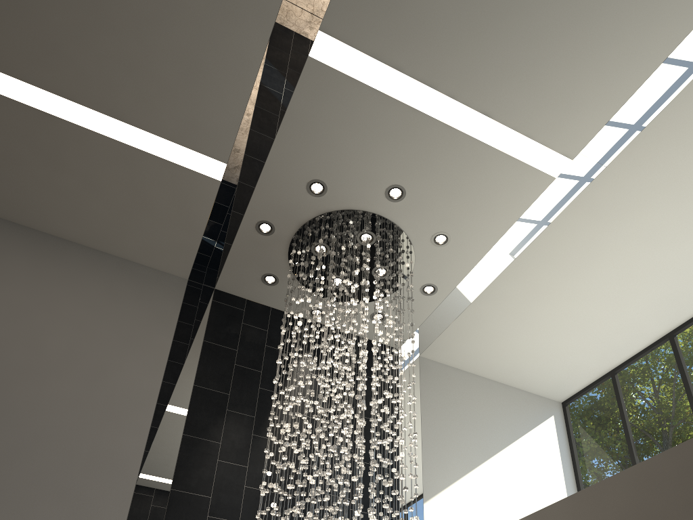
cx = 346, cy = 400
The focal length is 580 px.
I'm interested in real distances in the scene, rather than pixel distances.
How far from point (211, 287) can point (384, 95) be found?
296 centimetres

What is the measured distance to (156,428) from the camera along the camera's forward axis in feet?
17.8

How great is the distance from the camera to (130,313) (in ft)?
19.3

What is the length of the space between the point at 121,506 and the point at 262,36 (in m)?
3.82

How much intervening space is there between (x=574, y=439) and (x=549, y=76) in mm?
4744

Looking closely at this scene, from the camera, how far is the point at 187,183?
5.32 metres

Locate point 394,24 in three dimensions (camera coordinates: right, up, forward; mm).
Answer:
(336, 2640, 4104)

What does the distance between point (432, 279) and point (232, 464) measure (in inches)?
111

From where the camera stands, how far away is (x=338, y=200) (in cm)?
540

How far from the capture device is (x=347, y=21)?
410 cm

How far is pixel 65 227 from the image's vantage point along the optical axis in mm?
5825

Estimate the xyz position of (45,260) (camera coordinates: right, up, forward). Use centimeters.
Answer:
(-297, 138, 574)

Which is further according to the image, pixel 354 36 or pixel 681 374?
pixel 681 374

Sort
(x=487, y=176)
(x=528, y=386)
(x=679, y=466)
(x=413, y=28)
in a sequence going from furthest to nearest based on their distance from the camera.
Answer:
(x=528, y=386)
(x=487, y=176)
(x=413, y=28)
(x=679, y=466)

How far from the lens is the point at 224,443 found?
18.5ft

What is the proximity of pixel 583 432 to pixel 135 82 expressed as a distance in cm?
637

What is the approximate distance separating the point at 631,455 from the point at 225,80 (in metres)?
5.75

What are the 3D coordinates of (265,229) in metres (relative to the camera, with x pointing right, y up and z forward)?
(-0.80, 1.69, 5.78)

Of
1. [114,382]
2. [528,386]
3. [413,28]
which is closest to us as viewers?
[413,28]

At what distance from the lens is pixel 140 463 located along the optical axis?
5196mm

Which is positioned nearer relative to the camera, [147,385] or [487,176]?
[487,176]

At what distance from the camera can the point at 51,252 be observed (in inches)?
229

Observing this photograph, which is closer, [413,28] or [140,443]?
[413,28]
